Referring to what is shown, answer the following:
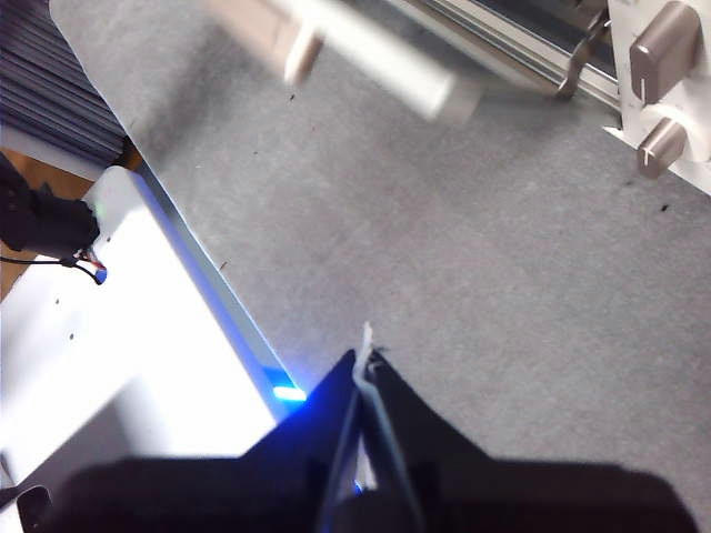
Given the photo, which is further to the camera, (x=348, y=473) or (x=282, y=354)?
(x=282, y=354)

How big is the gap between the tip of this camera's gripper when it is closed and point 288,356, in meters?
0.26

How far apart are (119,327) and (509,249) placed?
368 mm

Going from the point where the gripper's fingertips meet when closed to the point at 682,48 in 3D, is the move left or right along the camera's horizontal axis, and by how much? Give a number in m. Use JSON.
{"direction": "right", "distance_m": 0.098}

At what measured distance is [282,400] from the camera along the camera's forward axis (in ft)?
1.28

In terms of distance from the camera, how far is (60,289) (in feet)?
1.75

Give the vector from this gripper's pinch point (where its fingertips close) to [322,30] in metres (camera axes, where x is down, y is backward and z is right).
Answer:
(-0.140, -0.110, -0.020)

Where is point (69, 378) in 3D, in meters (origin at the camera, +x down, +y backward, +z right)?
(0.112, -0.498, -0.291)

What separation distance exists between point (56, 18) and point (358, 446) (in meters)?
0.79

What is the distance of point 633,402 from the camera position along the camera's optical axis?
275mm

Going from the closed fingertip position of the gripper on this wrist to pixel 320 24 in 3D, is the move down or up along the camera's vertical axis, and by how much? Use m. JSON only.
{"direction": "up", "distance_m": 0.141}

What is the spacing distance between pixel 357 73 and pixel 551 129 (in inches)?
6.62

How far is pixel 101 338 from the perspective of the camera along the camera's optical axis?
19.15 inches

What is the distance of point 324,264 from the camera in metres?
0.39

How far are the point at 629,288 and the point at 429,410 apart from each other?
237mm

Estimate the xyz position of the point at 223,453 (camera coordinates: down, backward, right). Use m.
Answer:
(0.147, -0.391, -0.109)

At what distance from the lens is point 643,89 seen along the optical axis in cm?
16.7

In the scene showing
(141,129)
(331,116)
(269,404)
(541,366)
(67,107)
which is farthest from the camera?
(67,107)

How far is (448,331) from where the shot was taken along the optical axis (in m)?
0.33

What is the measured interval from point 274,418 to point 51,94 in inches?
65.29

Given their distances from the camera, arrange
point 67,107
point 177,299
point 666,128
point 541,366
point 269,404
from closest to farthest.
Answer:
point 666,128
point 541,366
point 269,404
point 177,299
point 67,107

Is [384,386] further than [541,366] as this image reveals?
No

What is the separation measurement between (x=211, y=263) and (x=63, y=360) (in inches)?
7.90

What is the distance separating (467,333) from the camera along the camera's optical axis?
32.5 centimetres

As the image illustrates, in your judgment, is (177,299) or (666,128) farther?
(177,299)

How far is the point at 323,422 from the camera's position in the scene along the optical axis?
0.295ft

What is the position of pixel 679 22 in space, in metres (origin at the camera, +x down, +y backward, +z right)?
(-0.071, -0.146, 0.092)
